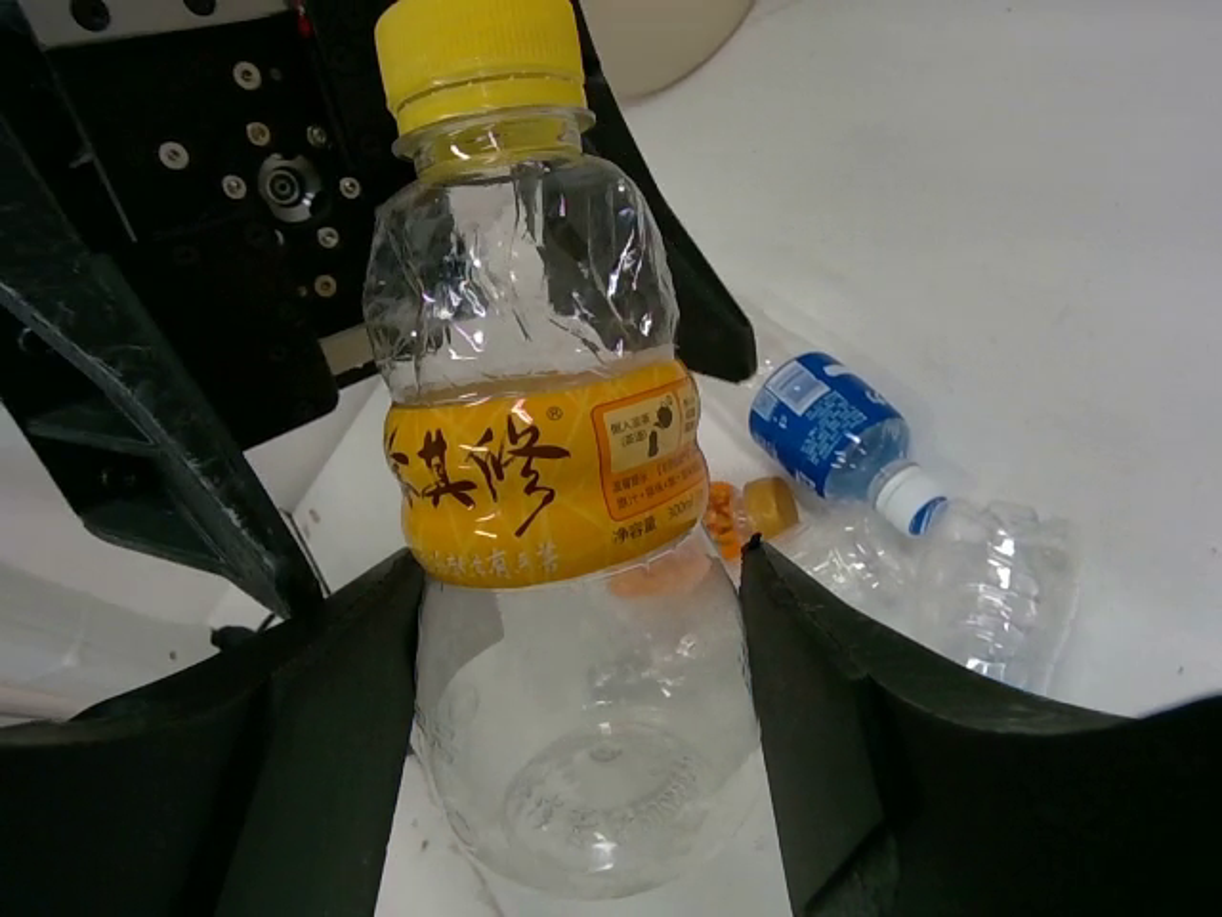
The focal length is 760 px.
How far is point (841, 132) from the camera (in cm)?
55.2
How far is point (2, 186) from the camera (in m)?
0.121
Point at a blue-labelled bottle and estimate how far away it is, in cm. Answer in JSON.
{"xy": [821, 421], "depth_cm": 39.6}
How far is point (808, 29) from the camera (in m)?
0.618
